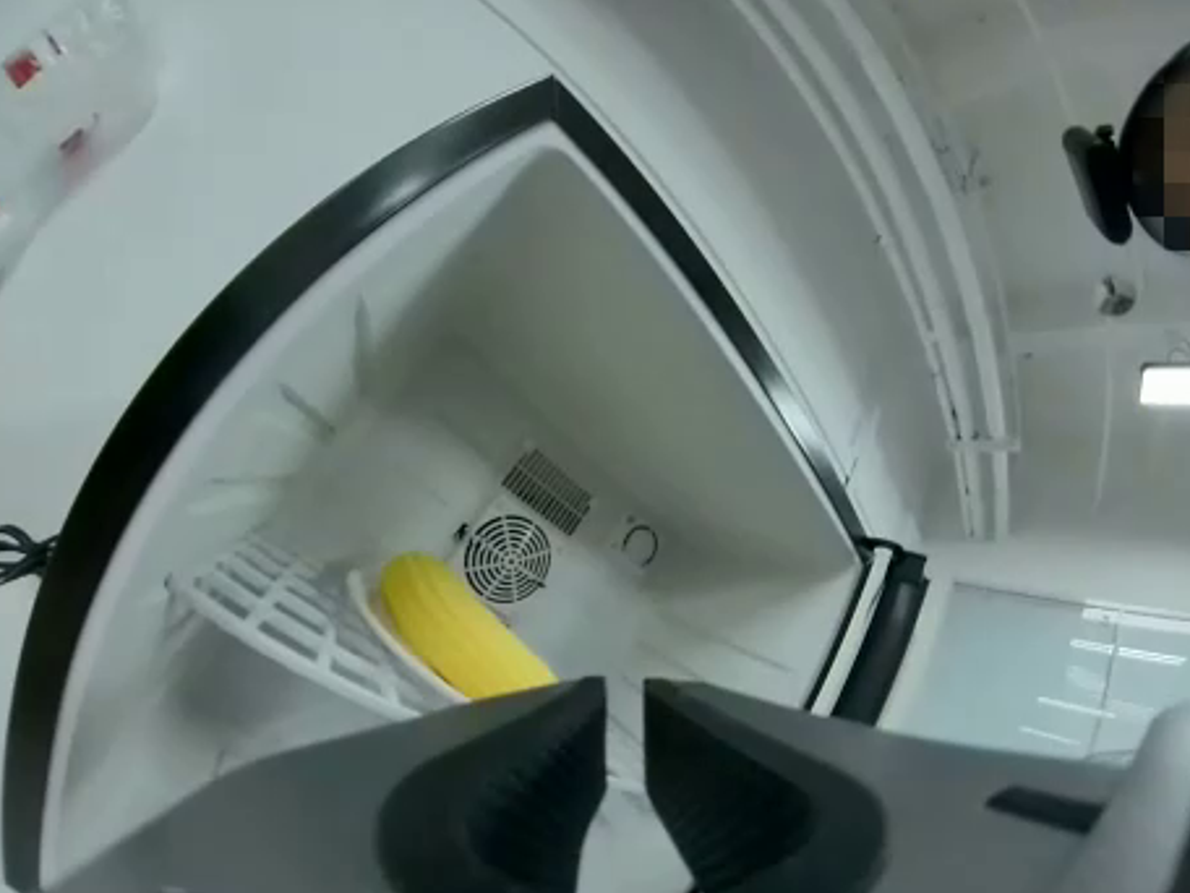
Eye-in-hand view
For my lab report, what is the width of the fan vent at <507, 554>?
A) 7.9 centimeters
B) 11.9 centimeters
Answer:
A) 7.9 centimeters
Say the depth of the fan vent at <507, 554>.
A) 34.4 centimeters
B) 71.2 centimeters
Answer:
A) 34.4 centimeters
